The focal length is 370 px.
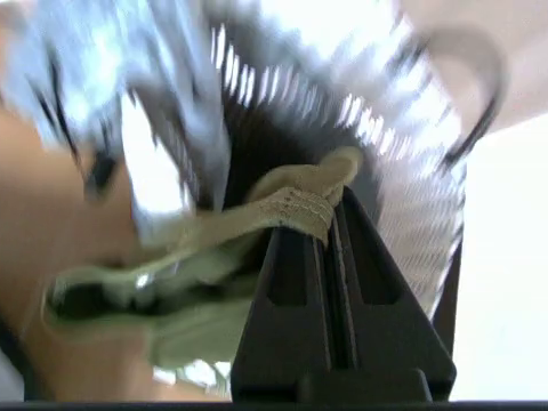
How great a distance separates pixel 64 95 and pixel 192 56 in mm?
115

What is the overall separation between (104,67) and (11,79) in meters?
0.11

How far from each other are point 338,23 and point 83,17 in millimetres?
333

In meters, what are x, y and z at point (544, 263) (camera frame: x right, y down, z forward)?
(0.522, 0.111, 0.686)

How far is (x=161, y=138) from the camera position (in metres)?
0.29

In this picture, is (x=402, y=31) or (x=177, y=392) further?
(x=177, y=392)

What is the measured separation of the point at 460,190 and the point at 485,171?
0.60 m

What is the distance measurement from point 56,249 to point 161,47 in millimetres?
545

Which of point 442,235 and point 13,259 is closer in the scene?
point 442,235

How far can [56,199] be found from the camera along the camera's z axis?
2.256 feet

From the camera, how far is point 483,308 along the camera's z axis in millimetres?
778

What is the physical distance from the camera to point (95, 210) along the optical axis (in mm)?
704

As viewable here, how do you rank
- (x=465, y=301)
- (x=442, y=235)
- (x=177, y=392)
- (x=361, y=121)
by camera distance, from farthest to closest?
1. (x=465, y=301)
2. (x=177, y=392)
3. (x=361, y=121)
4. (x=442, y=235)

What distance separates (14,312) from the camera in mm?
638

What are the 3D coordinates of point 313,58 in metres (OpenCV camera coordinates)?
(0.061, -0.220, 0.558)

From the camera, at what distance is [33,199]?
0.68 meters

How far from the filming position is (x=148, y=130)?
0.949ft

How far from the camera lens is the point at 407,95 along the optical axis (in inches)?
17.87

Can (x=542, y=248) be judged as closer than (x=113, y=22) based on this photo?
No

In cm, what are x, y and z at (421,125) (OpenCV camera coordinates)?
(18.5, -10.0, 45.2)

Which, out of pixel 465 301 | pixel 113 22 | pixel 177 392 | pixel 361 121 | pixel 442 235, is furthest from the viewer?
pixel 465 301

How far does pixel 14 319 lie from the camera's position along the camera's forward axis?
63.5cm

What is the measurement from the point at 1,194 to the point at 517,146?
1053 mm
